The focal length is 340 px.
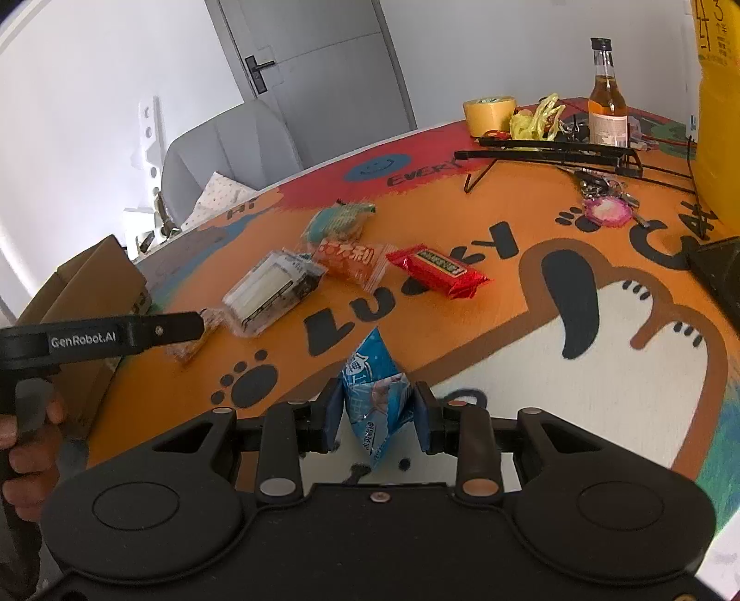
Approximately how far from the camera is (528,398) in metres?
0.153

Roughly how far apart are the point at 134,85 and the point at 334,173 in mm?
1806

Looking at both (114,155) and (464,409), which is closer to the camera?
(464,409)

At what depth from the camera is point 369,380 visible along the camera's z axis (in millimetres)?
134

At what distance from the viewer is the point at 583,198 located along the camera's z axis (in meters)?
0.264

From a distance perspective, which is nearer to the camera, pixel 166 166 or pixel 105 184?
pixel 166 166

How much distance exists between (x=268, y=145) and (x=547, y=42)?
2.855 ft

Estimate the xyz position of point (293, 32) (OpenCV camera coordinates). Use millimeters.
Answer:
(-461, -1457, 1374)

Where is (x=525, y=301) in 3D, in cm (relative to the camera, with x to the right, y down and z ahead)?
(8.9, -0.2, 19.9)

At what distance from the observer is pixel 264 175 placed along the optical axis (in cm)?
102.4

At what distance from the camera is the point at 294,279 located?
25.0 cm

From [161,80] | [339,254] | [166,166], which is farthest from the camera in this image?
[161,80]

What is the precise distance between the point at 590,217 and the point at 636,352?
0.138m

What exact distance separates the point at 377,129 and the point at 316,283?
187.5cm

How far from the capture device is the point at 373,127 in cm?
182.7

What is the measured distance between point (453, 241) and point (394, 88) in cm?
187.7

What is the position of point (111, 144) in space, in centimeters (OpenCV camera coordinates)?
(-154.7, -92.9, 137.3)

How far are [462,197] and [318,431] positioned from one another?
283 mm

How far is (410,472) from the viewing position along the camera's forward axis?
0.474 feet

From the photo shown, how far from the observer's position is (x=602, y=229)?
226 mm

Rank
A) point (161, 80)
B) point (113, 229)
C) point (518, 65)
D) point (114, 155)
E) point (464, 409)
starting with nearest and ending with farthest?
point (464, 409), point (518, 65), point (161, 80), point (114, 155), point (113, 229)

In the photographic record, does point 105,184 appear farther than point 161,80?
Yes

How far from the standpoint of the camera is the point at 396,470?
147 millimetres
